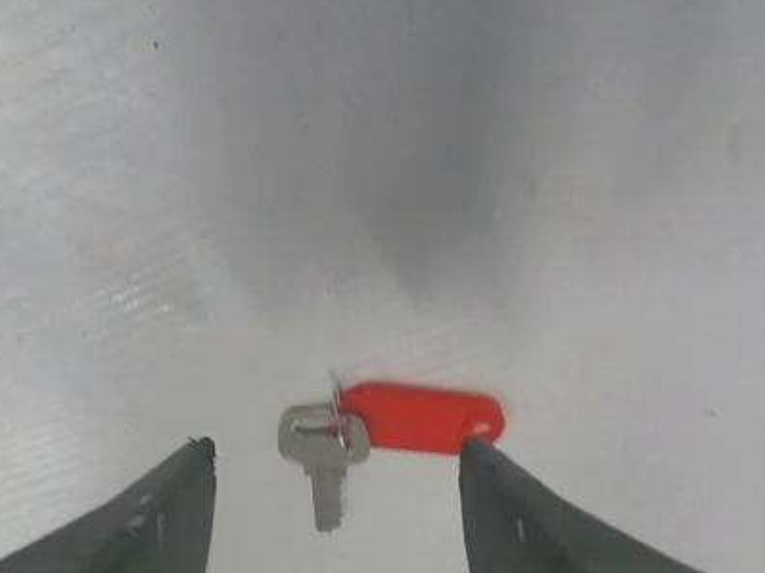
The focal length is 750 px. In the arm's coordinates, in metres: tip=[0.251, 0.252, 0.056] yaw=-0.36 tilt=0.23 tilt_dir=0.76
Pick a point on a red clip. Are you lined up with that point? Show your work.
Red clip: at (405, 416)
Going straight down, the gripper lands at: (318, 335)
Error right in the image: about 0.022 m
Error up in the image: about -0.027 m
Image right, in the arm's axes = (cos(yaw), sin(yaw)) = (cos(-0.36), sin(-0.36)) = (0.936, -0.352)
Image up, in the arm's axes = (-sin(yaw), cos(yaw)) = (0.352, 0.936)
Move = error right * image right + error up * image up = 0.022 * (0.936, -0.352) + (-0.027) * (0.352, 0.936) = (0.011, -0.033) m
Goal = tip + move = (0.251, 0.252) + (0.011, -0.033) = (0.262, 0.219) m
Distance to move = sqrt(0.011^2 + (-0.033)^2) = 0.035 m
Lined up (within 0.02 m)? 0.035 >= 0.02, so no
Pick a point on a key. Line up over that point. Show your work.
Key: at (311, 443)
Going straight down, the gripper lands at: (318, 335)
Error right in the image: about -0.003 m
Error up in the image: about -0.037 m
Image right, in the arm's axes = (cos(yaw), sin(yaw)) = (cos(-0.36), sin(-0.36)) = (0.936, -0.352)
Image up, in the arm's axes = (-sin(yaw), cos(yaw)) = (0.352, 0.936)
Move = error right * image right + error up * image up = -0.003 * (0.936, -0.352) + (-0.037) * (0.352, 0.936) = (-0.016, -0.034) m
Goal = tip + move = (0.251, 0.252) + (-0.016, -0.034) = (0.235, 0.218) m
Distance to move = sqrt((-0.016)^2 + (-0.034)^2) = 0.038 m
Lined up before moving (within 0.02 m)? 0.038 >= 0.02, so no
